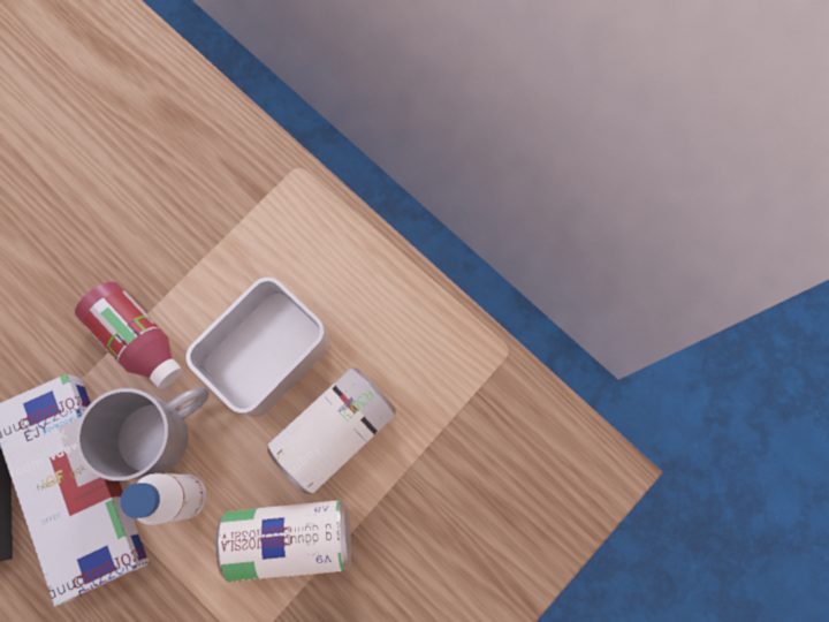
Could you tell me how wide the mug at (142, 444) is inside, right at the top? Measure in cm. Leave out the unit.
8.0
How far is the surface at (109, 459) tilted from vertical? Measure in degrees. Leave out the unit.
5
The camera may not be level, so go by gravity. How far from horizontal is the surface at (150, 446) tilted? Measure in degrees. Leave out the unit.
0
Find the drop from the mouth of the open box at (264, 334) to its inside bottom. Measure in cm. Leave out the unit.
5.4
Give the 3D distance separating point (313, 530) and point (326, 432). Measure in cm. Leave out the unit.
9.1
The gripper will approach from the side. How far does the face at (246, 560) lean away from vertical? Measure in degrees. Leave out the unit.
68
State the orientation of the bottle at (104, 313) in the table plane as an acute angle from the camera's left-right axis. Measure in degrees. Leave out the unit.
45
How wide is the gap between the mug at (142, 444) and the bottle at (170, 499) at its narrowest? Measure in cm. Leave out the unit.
0.5
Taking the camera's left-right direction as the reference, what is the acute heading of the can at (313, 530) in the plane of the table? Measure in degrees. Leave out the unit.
5
